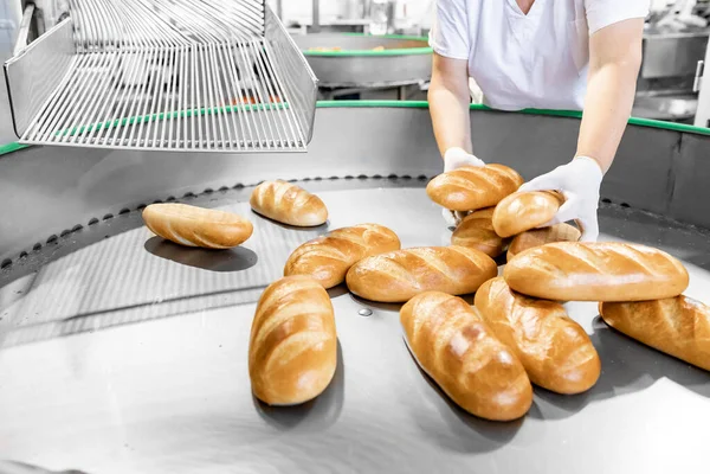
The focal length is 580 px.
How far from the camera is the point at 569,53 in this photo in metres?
1.55

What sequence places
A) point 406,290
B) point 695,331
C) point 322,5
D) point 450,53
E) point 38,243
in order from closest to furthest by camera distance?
point 695,331, point 406,290, point 38,243, point 450,53, point 322,5

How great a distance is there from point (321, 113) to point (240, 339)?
94 cm

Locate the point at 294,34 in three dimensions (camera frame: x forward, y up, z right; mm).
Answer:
(4949, 1736, -524)

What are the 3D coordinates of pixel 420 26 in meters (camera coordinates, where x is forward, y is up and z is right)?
(5.97, 2.18, 0.68)

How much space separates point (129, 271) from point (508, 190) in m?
0.84

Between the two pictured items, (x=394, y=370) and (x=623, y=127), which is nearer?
(x=394, y=370)

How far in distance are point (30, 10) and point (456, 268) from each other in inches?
39.7

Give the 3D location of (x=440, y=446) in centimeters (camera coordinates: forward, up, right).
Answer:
(73, -27, 11)

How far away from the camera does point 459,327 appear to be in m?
0.84

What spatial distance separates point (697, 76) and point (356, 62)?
7.21ft

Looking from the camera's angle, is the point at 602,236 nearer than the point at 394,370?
No

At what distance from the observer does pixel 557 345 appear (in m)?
0.83

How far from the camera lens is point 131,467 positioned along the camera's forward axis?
69cm

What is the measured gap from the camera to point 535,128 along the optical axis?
5.52ft

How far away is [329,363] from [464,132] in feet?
3.03

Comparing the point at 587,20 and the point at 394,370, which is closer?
the point at 394,370

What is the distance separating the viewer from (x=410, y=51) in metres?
3.01

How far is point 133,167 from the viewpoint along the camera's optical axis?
149 cm

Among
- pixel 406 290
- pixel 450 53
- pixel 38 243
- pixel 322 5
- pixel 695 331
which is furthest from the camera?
pixel 322 5

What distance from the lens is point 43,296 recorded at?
107 cm

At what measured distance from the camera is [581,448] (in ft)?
2.38

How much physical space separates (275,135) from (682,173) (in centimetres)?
108
